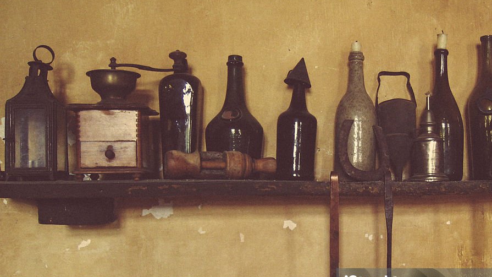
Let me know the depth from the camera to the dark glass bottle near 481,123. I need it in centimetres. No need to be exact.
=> The camera is 112 cm from the dark glass bottle near 481,123.
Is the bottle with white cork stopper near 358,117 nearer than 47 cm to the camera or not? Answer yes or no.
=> No.
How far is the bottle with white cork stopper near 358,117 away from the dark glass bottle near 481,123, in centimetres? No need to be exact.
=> approx 26 cm
